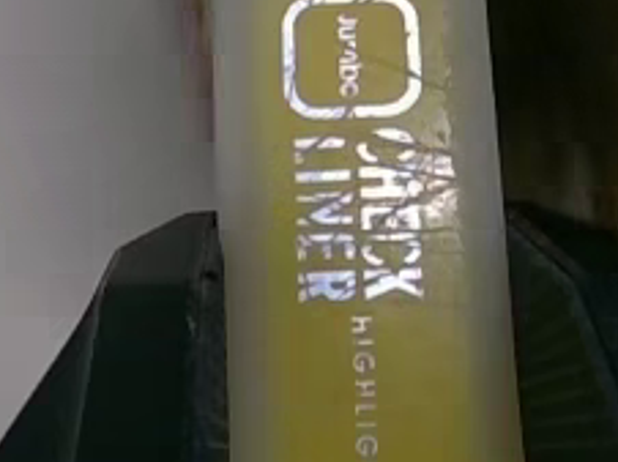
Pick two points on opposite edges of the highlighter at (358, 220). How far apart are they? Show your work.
Actual span ≈ 2.2 cm
Edge pixels: (219, 225), (500, 216)
Span in the image = sqrt((500 - 219)^2 + (225 - 216)^2) = 281 px
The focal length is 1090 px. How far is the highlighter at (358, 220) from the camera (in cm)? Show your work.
Distance from the camera = focal length * actual span / span in the image = 1090 * 2.2 / 281 = 8.5 cm
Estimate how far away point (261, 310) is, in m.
0.083
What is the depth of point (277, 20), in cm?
8.9
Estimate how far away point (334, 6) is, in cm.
8.8
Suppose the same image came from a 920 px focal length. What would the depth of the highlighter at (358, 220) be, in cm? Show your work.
Distance from the camera = focal length * actual span / span in the image = 920 * 2.2 / 281 = 7.2 cm
